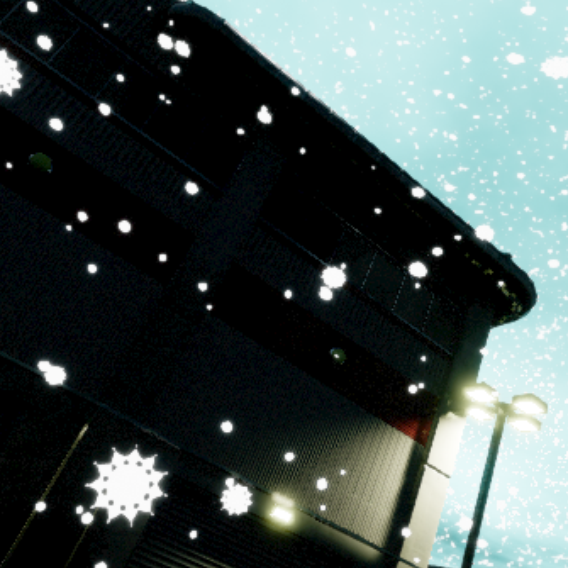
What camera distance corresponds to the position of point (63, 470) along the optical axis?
395 inches

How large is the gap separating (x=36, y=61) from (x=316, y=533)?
12.2m

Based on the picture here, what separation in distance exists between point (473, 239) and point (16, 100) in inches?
469

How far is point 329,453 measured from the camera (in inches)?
507

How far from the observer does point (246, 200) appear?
1378 cm

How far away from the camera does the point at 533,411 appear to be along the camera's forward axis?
14049mm

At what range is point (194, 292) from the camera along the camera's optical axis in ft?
40.6

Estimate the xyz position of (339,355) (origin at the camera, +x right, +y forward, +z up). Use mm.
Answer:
(1477, 13678, -1898)

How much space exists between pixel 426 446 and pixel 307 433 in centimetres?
368

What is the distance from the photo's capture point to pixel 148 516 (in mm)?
10610

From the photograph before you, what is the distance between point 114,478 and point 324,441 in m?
12.0

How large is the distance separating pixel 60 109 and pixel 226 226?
4.30 metres

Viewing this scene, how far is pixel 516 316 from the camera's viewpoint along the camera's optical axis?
1703cm

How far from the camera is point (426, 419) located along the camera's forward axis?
1454cm

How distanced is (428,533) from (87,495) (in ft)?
27.5

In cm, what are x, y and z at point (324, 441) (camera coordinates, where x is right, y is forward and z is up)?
(104, 1291, -393)

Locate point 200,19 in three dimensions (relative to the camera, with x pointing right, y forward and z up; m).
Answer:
(-1.88, 13.54, 6.07)

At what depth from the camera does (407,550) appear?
12.8 metres
